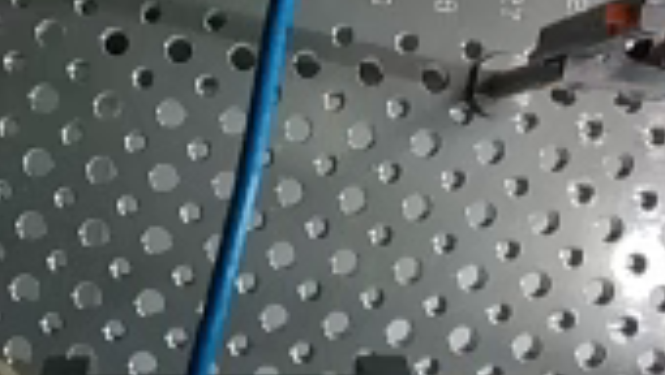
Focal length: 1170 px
How far is the surface at (354, 248) from me, looking through this camera? Reply in plain English.
Depth: 373 mm.
I'd like the distance from the camera to the surface at (72, 212). Reply in plain English.
I'd estimate 363 mm.
What's the camera's distance to the surface at (287, 294)? Reply in plain English.
I'd estimate 371 mm.
Camera distance of the surface at (436, 5)? Reply in plain English.
Estimated at 375 mm.
What distance is the surface at (502, 146) from the camera at? Reply in plain English.
378 mm from the camera.
Between the surface at (354, 248) and the surface at (502, 146), how far is it? Reply in plain English.
~56 mm
